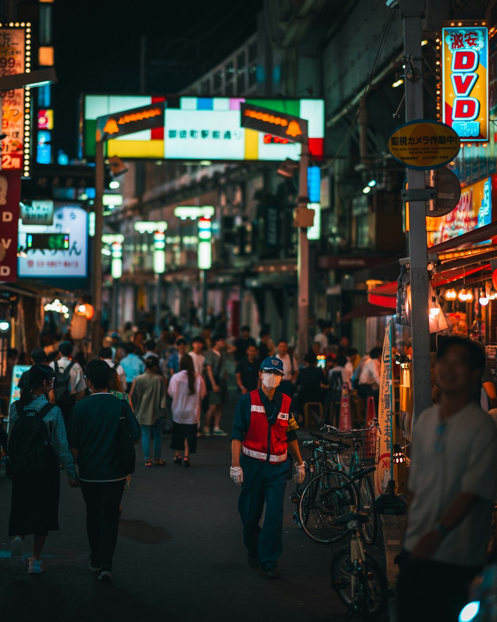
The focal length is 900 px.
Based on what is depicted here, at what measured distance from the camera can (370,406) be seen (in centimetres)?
1486

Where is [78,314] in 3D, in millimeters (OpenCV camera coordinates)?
(-4542, 86, 24125)

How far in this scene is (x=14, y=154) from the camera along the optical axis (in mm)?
18297

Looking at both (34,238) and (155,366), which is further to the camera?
(34,238)

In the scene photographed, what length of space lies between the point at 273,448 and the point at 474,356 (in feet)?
12.8

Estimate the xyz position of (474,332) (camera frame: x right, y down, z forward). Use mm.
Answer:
(3815, 357, 15227)

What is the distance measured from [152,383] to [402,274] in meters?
4.95

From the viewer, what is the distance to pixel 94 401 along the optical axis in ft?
25.6

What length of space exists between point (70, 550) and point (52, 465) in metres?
1.39

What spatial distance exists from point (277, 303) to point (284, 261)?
8.45 meters

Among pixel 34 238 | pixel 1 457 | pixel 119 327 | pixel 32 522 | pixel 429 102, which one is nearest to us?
pixel 32 522

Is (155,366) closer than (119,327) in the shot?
Yes

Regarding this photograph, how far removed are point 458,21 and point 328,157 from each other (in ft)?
40.5

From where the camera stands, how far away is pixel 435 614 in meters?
4.20

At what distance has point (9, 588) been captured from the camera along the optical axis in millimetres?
7277

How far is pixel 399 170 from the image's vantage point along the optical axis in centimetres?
2497

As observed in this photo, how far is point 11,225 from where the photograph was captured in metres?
13.1

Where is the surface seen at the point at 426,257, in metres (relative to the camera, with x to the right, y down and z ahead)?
(1.63, -0.49, 8.25)

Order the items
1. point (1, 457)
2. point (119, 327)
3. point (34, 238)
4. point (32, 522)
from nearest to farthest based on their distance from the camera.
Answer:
point (32, 522)
point (1, 457)
point (34, 238)
point (119, 327)

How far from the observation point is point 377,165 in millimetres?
25922

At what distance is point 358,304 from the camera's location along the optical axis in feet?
101

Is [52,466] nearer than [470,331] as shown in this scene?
Yes

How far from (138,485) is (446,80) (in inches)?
296
